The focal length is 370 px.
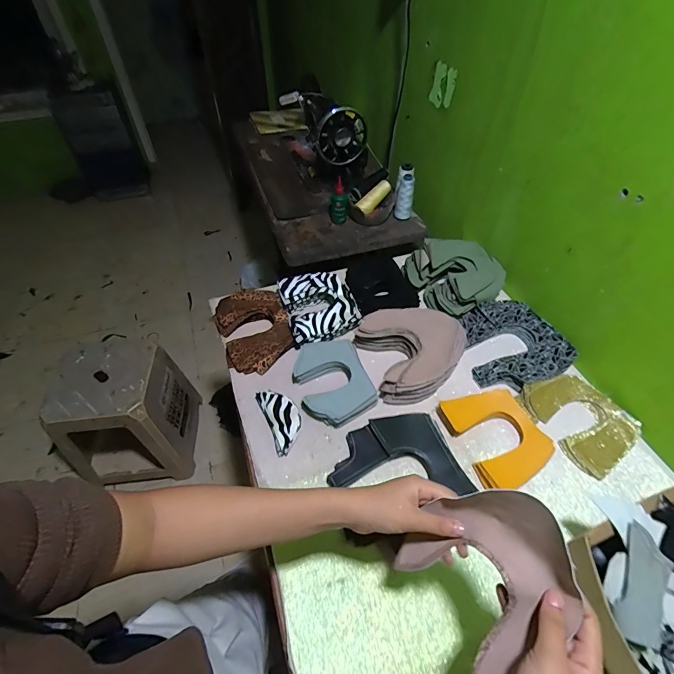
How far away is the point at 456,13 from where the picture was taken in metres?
0.74

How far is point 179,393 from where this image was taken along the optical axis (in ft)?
4.04

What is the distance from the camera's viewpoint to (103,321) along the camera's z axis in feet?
5.50

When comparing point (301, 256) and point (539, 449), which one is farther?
point (301, 256)

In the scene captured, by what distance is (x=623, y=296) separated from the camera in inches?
22.33

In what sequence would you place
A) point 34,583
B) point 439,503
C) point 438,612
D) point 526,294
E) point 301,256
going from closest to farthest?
point 34,583
point 439,503
point 438,612
point 526,294
point 301,256

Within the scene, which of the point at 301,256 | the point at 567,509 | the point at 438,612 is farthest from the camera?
the point at 301,256

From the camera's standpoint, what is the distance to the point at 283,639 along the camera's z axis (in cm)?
43.7

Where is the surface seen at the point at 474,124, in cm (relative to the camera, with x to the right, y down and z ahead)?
(28.9, -44.7, 78.3)

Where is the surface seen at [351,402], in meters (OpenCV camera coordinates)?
(0.024, 0.107, 0.612)

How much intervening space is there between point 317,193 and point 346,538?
846mm

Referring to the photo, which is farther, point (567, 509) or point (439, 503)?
point (567, 509)

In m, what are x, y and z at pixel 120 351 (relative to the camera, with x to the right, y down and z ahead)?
(-0.647, 0.044, 1.112)

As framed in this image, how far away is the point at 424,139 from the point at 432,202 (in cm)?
15.7

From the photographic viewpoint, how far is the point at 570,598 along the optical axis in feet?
0.98

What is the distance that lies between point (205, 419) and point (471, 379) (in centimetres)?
107.6

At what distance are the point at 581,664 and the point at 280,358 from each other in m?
0.55

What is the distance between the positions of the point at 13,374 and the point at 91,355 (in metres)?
0.75

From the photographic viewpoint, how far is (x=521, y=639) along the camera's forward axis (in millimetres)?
310

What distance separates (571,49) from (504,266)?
1.200 ft

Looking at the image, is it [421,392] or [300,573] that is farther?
[421,392]

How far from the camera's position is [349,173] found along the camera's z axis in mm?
1002

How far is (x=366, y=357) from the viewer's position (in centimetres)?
70.8
